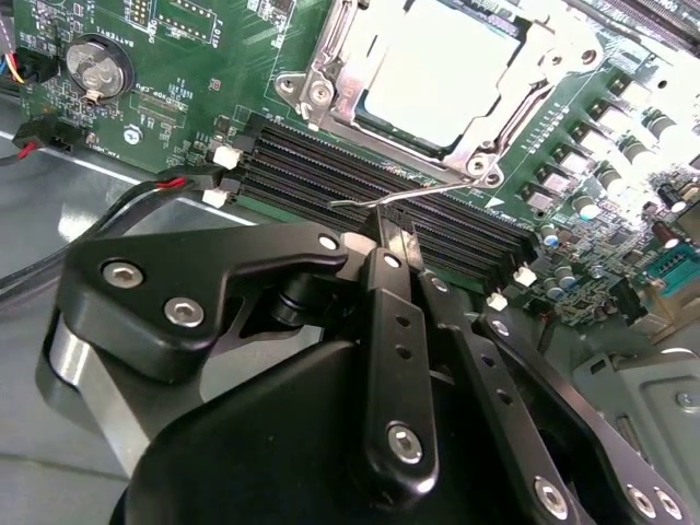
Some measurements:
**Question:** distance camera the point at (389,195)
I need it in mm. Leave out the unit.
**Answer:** 192

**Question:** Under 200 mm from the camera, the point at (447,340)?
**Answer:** yes

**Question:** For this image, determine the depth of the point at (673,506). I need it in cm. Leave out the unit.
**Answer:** 8.0

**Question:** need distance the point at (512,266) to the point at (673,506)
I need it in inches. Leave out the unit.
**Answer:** 5.3

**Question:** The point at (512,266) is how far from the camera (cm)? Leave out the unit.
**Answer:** 20.6

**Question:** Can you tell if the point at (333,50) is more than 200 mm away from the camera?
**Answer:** no

